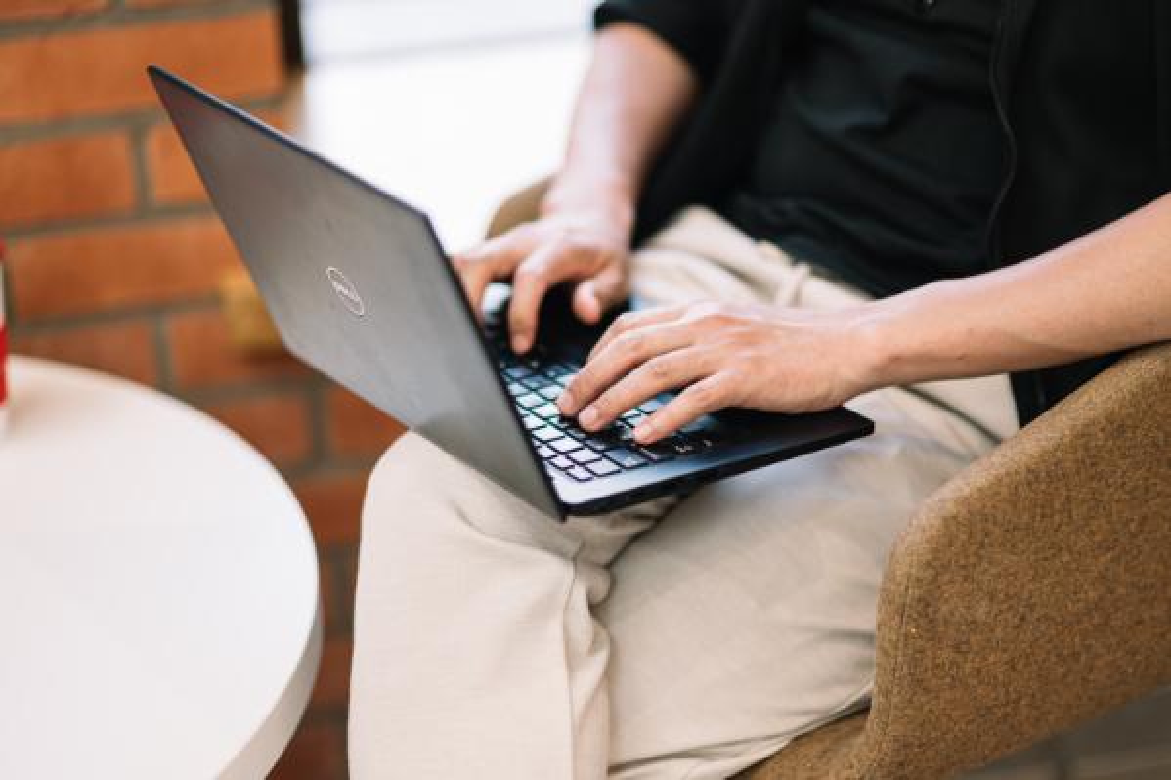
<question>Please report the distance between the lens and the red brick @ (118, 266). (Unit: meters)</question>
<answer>Looks like 1.952m.</answer>
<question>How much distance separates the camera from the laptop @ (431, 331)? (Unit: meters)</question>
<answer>It's roughly 1.284m from the lens.</answer>
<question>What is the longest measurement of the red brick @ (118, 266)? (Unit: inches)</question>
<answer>Around 7.3in long.</answer>
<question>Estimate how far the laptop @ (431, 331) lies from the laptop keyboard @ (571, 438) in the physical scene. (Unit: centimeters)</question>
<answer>Around 14.7cm, point to point.</answer>
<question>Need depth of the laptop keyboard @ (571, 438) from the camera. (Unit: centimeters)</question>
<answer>139.3cm, roughly.</answer>
